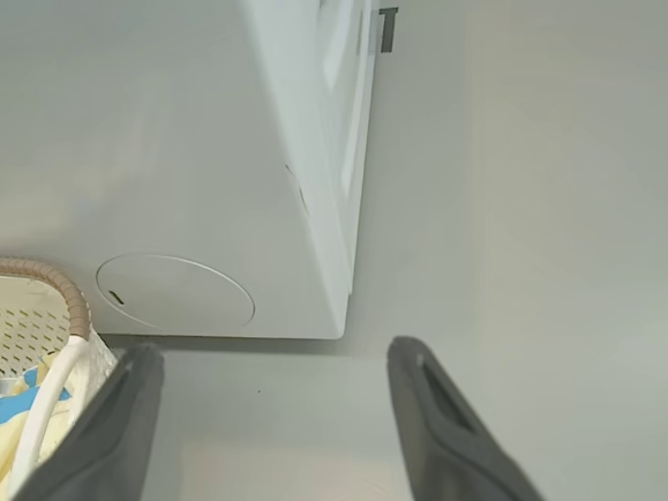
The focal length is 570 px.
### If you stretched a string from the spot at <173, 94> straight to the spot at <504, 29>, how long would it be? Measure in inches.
19.2 in

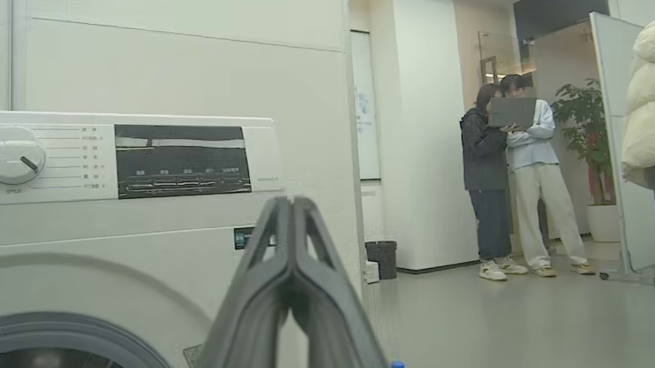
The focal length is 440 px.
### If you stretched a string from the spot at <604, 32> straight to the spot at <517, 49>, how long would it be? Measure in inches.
68.1 in

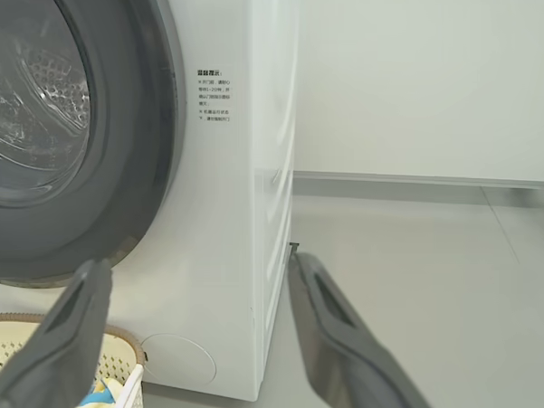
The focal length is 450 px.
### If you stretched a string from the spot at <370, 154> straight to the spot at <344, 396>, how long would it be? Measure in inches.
40.9 in

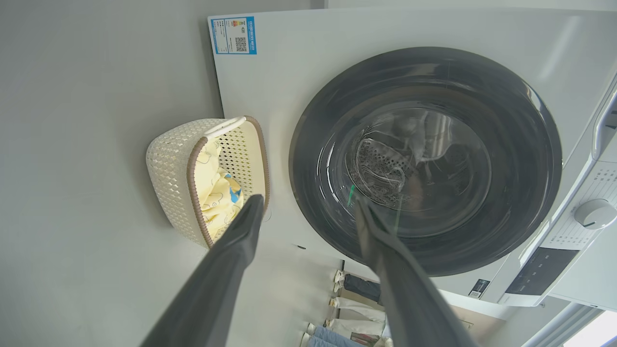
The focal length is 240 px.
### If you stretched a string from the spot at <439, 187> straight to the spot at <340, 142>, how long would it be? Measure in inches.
9.3 in

